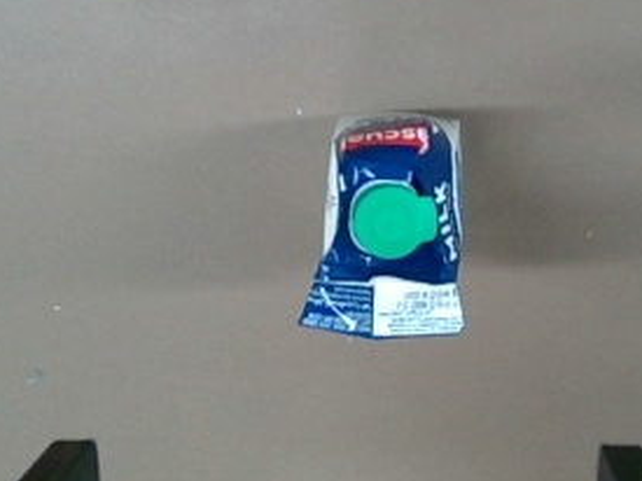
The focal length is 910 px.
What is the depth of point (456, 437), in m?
0.602
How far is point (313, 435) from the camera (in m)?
0.604
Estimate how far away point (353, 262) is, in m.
0.380
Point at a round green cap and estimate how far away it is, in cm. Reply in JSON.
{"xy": [393, 220], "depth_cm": 37.7}
